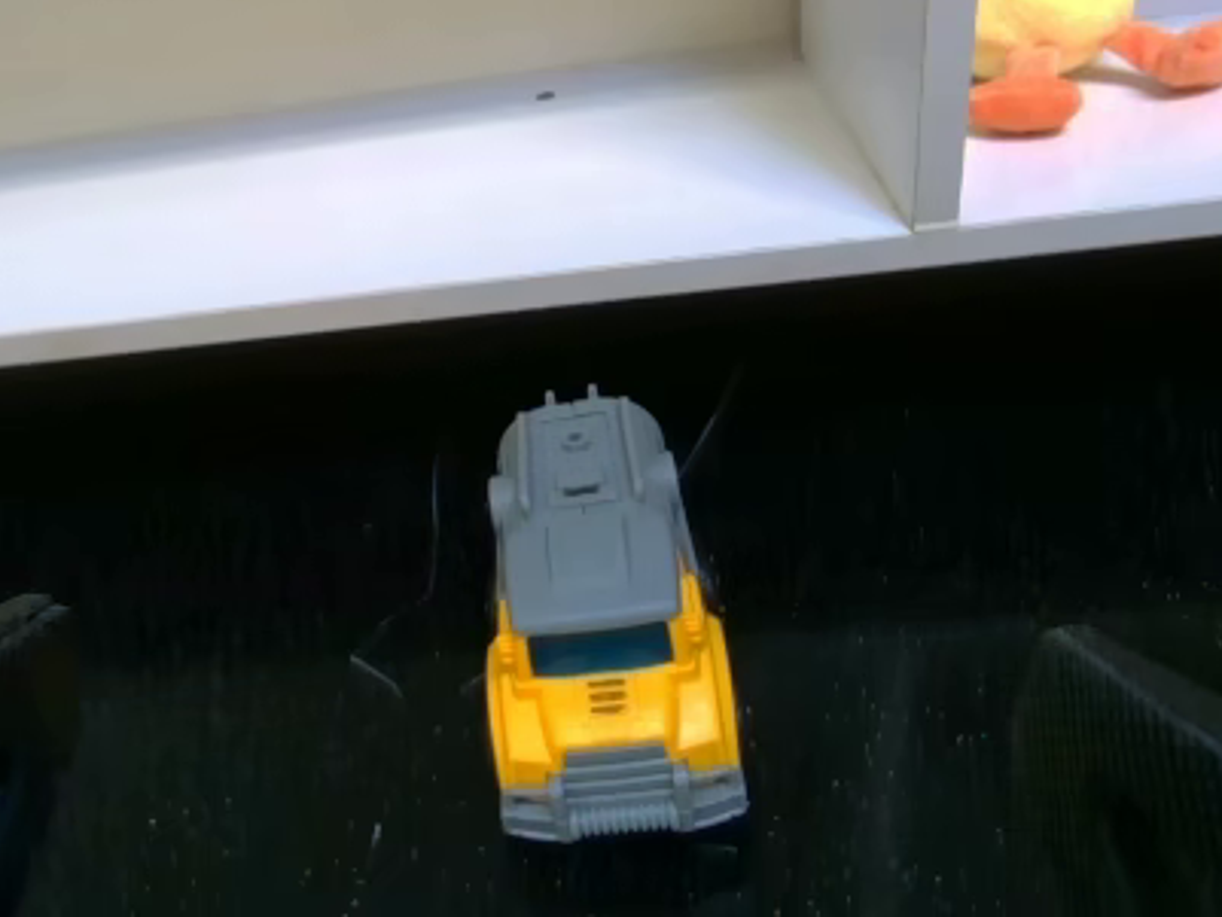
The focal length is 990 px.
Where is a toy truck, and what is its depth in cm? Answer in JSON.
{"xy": [611, 686], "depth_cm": 21.7}
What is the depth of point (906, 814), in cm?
23.2
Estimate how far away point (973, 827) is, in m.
0.227
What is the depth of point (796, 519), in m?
0.320
